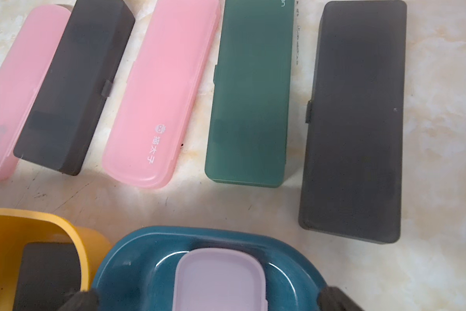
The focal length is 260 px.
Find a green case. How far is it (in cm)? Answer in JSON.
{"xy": [247, 138], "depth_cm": 24.0}
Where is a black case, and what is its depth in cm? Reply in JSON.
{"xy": [57, 132], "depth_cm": 29.0}
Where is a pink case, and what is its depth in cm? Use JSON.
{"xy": [146, 137], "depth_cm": 26.9}
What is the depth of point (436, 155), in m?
0.223
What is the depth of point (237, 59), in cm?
26.3
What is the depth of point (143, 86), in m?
0.287
